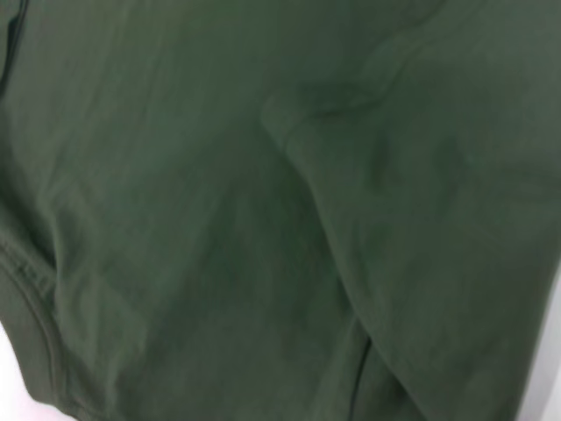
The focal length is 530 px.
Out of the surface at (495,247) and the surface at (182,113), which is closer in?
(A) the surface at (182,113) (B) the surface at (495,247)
B
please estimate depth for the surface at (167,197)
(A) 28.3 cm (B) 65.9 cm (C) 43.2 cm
A
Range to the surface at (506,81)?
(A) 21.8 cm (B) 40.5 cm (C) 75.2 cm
A
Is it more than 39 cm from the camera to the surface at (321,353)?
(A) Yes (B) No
B
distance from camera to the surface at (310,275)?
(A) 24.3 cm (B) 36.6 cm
A
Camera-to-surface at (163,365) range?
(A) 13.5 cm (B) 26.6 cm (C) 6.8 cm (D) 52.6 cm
B
